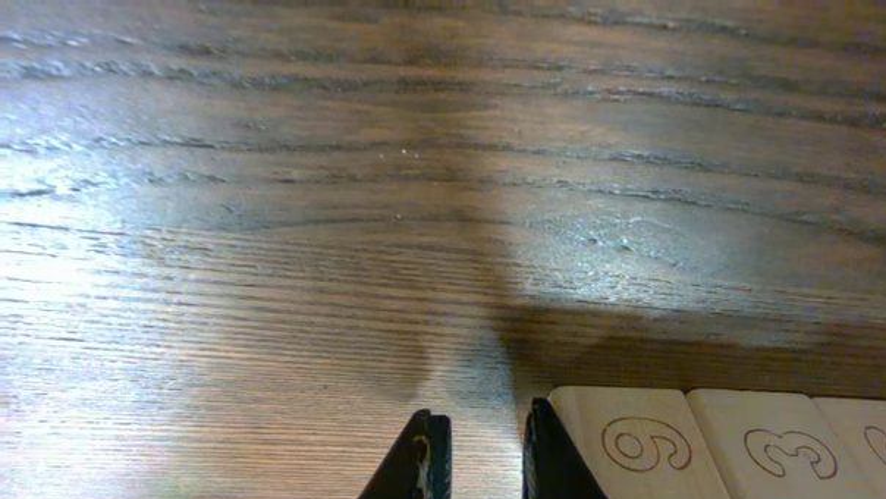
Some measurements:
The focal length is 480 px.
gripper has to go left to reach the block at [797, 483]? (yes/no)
No
